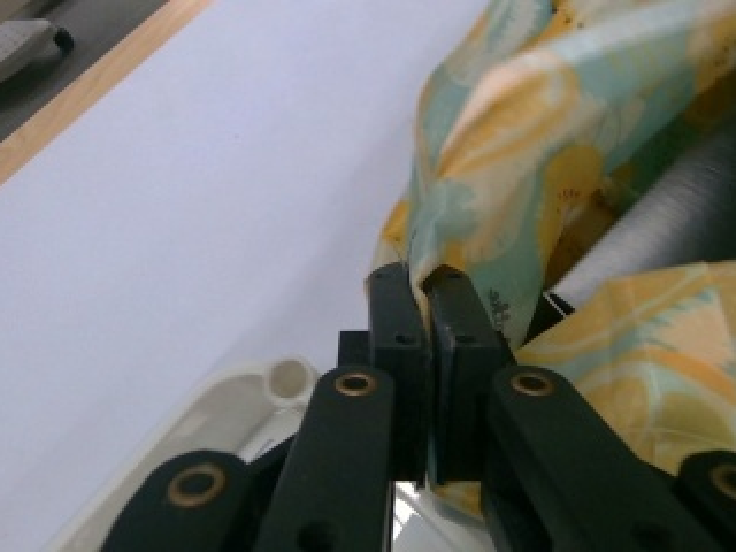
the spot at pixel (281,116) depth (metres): 0.266
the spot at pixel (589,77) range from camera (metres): 0.111
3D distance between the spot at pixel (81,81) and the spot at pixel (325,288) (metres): 0.298
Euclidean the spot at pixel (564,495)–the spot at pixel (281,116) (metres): 0.249
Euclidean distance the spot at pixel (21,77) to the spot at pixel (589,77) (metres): 1.917
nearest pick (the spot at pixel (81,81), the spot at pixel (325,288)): spot at pixel (325,288)
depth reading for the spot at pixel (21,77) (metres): 1.543
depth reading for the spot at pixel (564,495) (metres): 0.052
